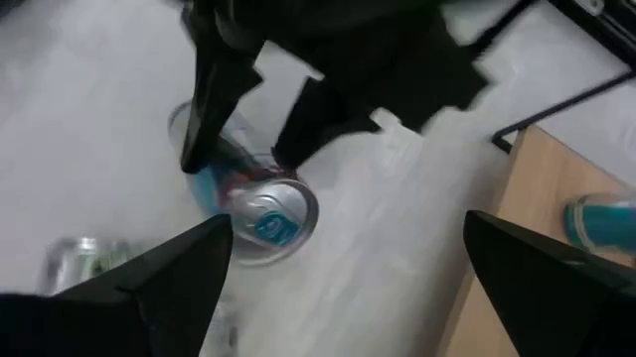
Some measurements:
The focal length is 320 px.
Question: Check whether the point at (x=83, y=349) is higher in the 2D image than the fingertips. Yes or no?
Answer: no

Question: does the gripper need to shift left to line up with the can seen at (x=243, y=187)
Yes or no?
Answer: yes

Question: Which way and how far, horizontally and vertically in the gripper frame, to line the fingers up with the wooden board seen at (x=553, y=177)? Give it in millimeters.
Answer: right by 204; down by 45

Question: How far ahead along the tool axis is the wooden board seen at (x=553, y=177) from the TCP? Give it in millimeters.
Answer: 178

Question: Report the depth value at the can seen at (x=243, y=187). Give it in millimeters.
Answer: 164

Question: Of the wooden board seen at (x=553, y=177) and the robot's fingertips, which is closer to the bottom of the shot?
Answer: the robot's fingertips

